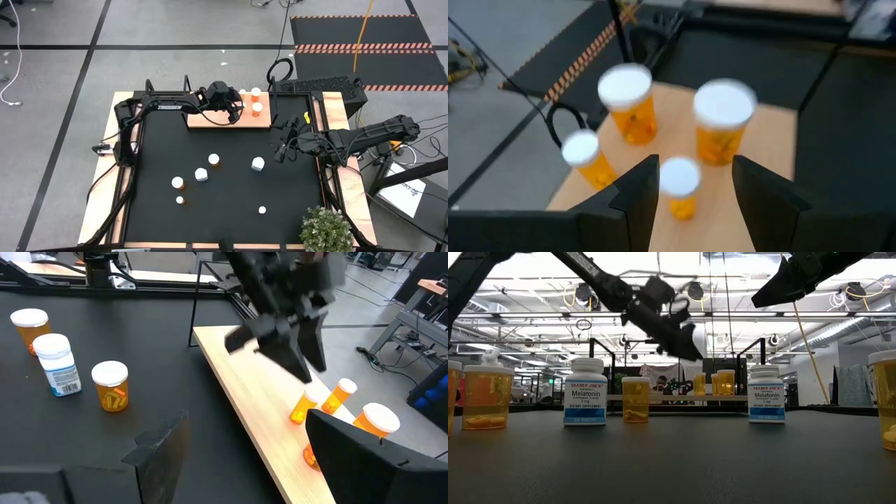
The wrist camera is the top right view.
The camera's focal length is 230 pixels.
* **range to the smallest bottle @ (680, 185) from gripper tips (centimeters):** 4
